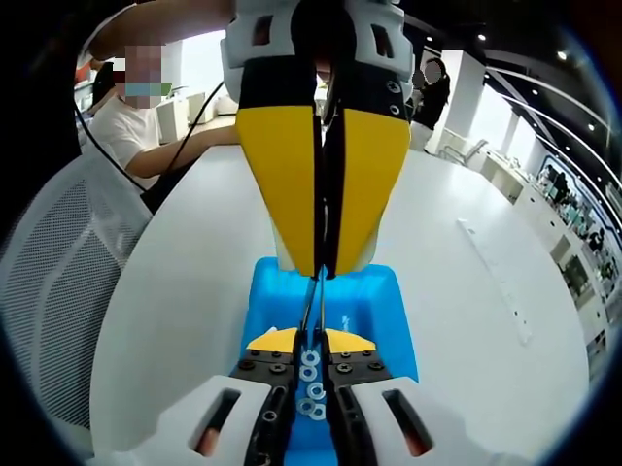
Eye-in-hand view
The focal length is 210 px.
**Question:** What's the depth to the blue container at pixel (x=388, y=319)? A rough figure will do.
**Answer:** About 16cm from the camera.

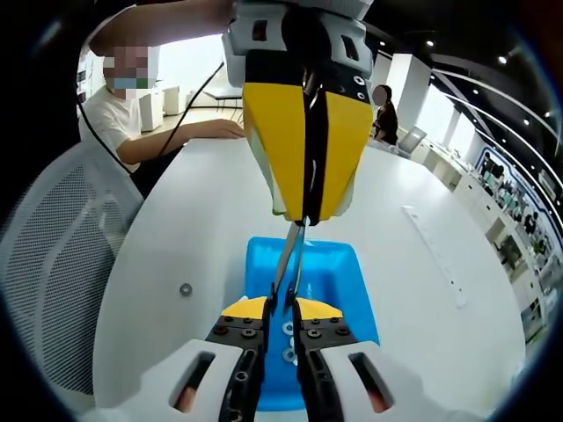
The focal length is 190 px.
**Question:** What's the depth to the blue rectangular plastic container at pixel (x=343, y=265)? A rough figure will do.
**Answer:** About 21cm from the camera.

